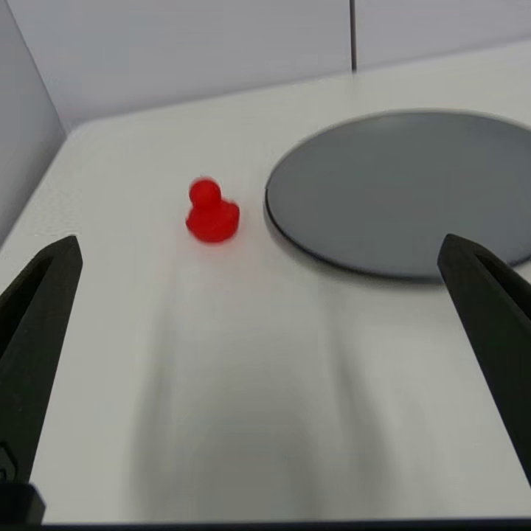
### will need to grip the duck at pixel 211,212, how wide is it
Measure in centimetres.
Looks like 4.0 cm.

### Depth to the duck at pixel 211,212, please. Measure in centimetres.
It's roughly 37.9 cm from the lens.

